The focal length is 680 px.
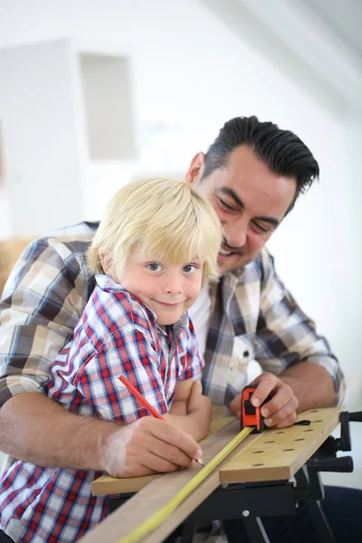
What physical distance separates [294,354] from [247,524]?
2.84ft

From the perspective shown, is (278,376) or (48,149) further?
(48,149)

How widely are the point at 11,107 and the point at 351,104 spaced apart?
2.24m

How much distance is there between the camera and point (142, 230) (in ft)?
3.72

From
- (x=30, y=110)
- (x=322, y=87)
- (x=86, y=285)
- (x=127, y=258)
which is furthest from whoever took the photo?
(x=322, y=87)

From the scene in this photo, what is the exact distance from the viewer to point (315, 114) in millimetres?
4512

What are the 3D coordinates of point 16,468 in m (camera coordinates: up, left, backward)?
(-0.36, 0.30, -1.27)

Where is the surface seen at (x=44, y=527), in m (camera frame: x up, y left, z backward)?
(-0.44, 0.23, -1.17)

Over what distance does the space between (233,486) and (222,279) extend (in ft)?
2.76

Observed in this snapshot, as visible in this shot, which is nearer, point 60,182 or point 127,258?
point 127,258

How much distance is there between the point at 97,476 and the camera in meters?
1.19

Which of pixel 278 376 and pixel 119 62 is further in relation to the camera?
pixel 119 62

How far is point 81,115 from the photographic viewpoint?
3.01 m

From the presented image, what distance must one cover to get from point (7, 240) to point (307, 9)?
2.06 metres

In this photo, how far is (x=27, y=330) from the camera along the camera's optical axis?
1.35m

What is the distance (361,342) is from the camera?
173 inches

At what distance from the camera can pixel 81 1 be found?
394 cm

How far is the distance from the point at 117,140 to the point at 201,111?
1282mm

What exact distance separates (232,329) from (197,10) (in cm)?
315

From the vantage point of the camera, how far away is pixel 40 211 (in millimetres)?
3010

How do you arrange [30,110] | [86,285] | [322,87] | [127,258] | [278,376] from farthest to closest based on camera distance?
1. [322,87]
2. [30,110]
3. [278,376]
4. [86,285]
5. [127,258]

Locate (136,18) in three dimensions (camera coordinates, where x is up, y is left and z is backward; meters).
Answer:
(1.54, 0.27, -4.17)

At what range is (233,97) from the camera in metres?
4.56
